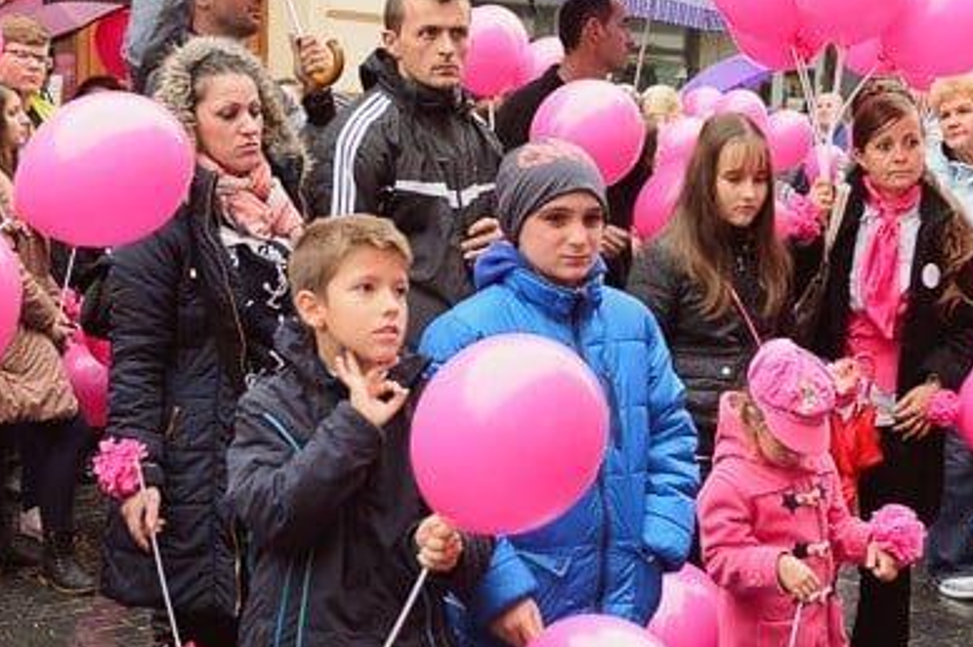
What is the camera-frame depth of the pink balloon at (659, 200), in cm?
646.1
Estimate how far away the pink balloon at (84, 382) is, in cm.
685.5
